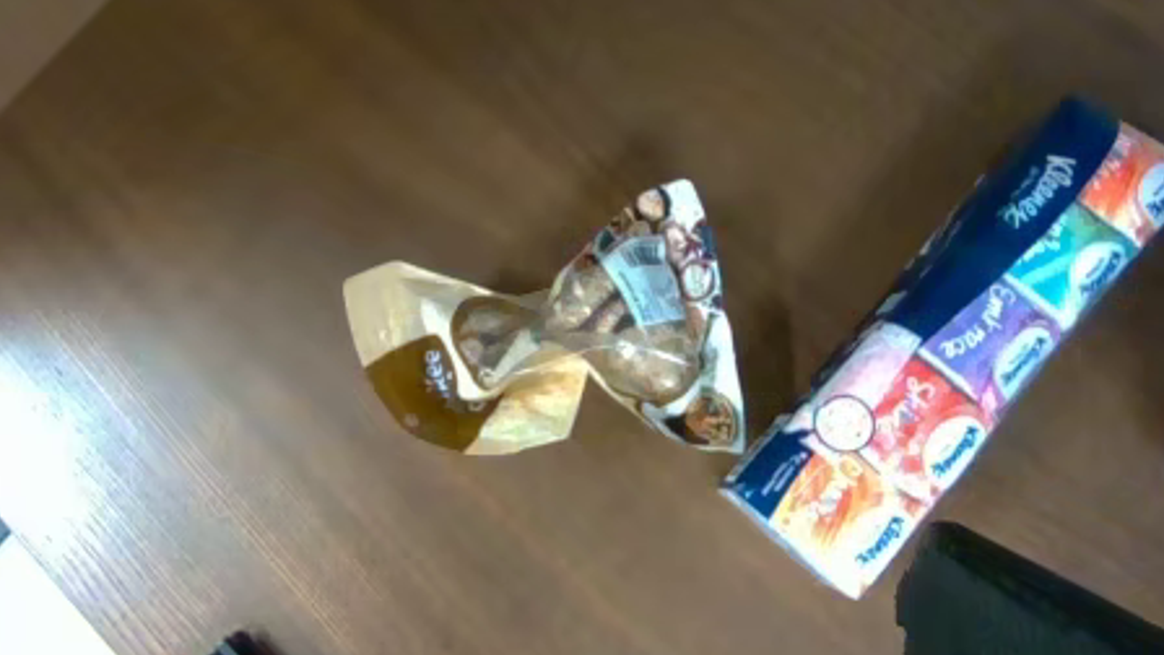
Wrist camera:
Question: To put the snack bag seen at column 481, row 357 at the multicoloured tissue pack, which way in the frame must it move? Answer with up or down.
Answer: down

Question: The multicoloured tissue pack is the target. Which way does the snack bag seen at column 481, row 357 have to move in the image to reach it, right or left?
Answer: right

